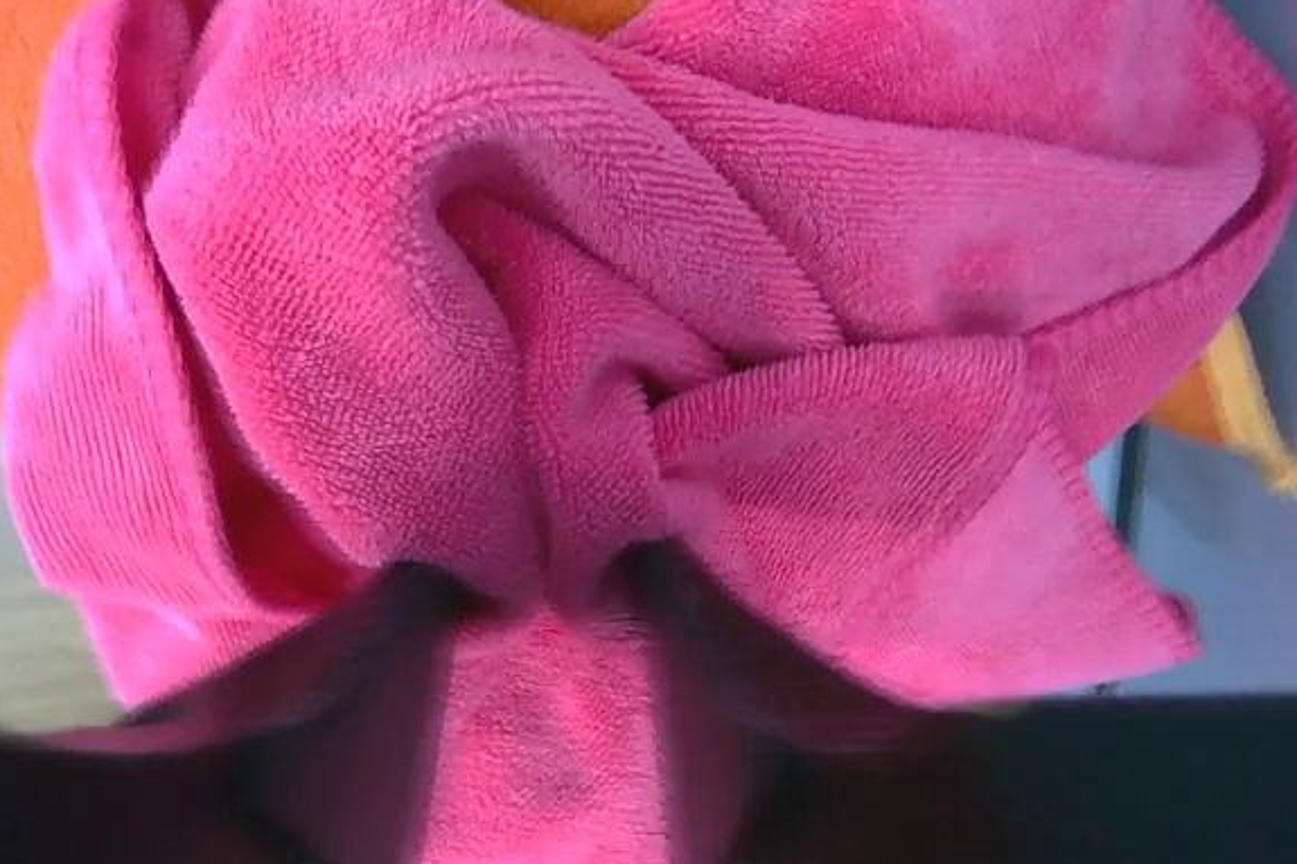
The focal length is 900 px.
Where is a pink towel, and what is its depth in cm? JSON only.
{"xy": [792, 276], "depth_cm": 12.5}
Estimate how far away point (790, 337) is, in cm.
12.9
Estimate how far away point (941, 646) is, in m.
0.164
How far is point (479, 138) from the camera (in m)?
0.104
